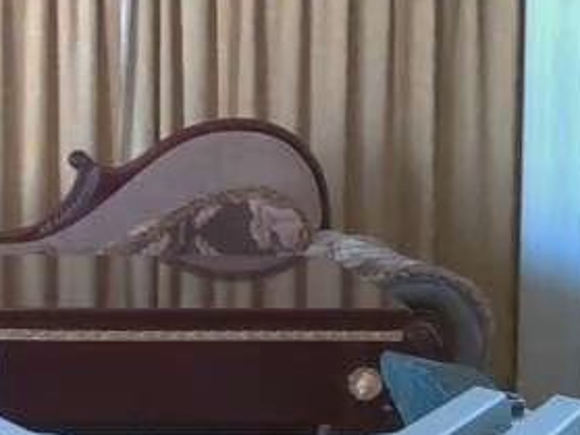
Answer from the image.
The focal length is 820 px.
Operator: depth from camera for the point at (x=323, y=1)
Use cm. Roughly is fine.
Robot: Roughly 323 cm from the viewpoint.
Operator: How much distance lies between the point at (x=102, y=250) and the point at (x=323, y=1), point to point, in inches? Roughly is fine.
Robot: 57 in
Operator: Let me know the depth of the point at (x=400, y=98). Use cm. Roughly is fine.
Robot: Depth: 334 cm.
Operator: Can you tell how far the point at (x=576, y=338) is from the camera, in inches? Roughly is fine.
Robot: Depth: 104 in.
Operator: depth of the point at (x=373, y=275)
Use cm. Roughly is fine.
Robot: Somewhere near 189 cm.
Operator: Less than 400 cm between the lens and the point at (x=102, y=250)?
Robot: yep
